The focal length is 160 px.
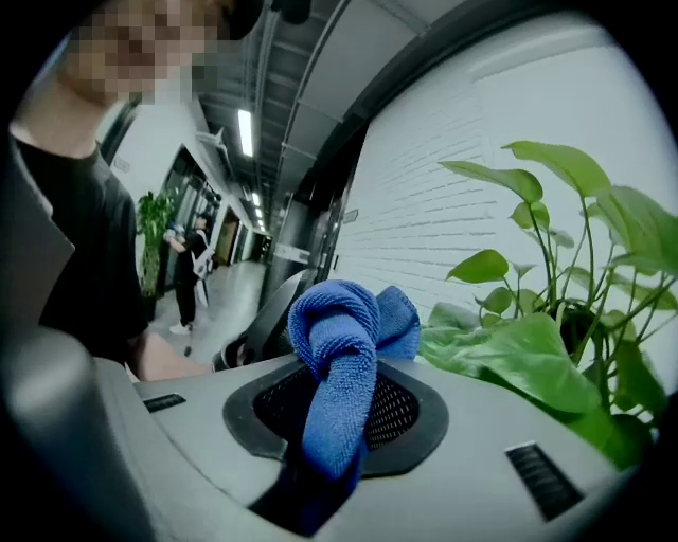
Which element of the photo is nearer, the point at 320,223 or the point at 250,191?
the point at 320,223

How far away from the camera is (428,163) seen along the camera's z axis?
0.784 meters

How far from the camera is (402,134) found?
106.4cm

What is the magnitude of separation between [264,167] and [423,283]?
4.601 m

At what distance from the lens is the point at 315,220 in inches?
140.52

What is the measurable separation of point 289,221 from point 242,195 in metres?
2.759

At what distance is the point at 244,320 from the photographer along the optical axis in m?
3.017

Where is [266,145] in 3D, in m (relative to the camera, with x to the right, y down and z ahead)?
(-1.545, -2.658, 2.709)

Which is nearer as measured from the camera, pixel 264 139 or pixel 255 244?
pixel 264 139

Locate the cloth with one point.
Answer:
[345,348]

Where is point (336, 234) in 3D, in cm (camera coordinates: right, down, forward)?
(-3.6, -41.9, 181.2)

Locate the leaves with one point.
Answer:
[531,359]

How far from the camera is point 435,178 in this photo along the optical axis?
727 millimetres

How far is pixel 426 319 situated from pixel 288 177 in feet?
13.231

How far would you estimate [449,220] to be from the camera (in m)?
0.632

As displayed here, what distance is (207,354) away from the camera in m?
1.859

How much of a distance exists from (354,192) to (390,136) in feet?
2.219

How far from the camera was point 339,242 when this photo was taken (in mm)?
1672

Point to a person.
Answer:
(188, 266)

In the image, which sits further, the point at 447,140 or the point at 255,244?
the point at 255,244
